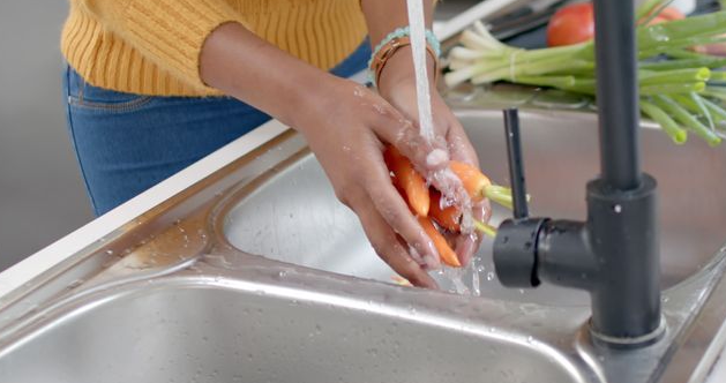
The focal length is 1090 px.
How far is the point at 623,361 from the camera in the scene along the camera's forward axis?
2.34 feet

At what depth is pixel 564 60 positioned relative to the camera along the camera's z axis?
1.28 metres

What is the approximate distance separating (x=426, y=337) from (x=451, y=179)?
6.8 inches

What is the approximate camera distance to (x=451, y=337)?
2.61 ft

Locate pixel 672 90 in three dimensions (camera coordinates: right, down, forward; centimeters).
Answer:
(33, -11, 114)

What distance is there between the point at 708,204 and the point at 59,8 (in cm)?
167

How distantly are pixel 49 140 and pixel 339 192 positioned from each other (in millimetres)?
1740

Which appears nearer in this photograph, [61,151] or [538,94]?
[538,94]

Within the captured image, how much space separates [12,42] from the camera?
2468 mm

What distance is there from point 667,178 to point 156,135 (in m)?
0.60

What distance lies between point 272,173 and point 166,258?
0.19 meters

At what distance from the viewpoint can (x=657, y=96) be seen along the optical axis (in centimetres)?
116

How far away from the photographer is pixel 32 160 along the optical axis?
8.43 ft

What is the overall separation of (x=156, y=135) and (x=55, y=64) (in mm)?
1251

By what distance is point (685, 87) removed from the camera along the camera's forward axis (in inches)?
43.9

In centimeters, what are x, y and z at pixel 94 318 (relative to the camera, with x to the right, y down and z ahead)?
(-21, 10, 89)

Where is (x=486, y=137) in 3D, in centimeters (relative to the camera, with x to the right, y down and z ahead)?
(15, -6, 128)

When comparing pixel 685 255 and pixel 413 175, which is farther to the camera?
pixel 685 255

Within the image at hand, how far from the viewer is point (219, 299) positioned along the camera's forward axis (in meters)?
0.90

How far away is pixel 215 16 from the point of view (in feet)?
3.45

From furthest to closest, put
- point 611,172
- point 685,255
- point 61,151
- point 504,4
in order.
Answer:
point 61,151, point 504,4, point 685,255, point 611,172

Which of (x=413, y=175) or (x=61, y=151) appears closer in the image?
(x=413, y=175)

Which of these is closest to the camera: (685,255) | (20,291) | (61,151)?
(20,291)
